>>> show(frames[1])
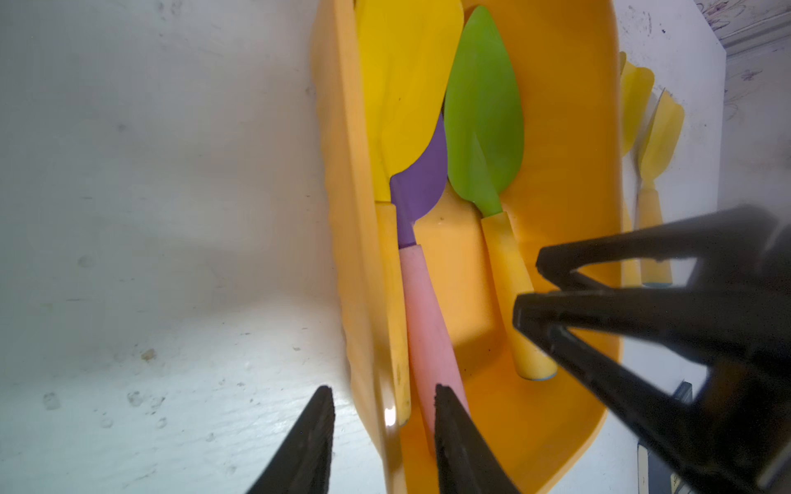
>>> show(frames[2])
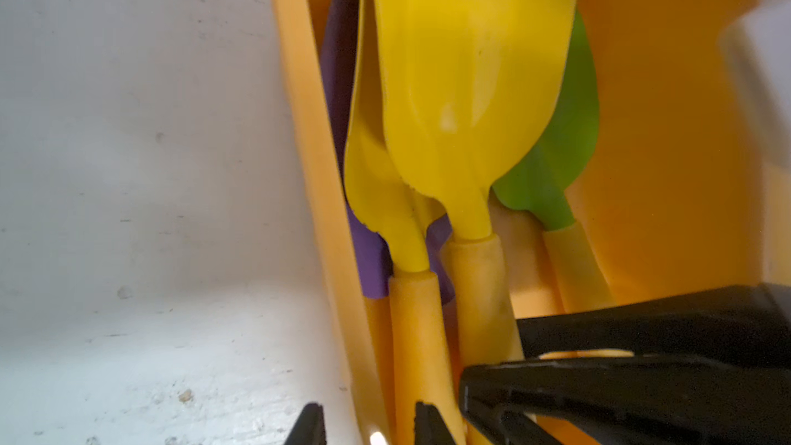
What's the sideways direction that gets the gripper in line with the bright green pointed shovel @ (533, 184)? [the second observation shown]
Right

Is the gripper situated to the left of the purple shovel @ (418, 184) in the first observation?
Yep

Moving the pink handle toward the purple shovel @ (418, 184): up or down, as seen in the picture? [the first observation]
Up

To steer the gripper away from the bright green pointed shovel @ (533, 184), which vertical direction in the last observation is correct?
Down

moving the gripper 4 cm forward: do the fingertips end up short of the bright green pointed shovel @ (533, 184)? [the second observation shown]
Yep

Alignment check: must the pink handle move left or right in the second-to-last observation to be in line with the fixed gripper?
Left

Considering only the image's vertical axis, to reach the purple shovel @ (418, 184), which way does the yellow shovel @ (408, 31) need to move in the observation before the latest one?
Down

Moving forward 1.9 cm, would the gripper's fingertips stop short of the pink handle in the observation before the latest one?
Yep

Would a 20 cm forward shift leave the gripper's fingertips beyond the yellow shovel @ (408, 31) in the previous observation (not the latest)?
Yep

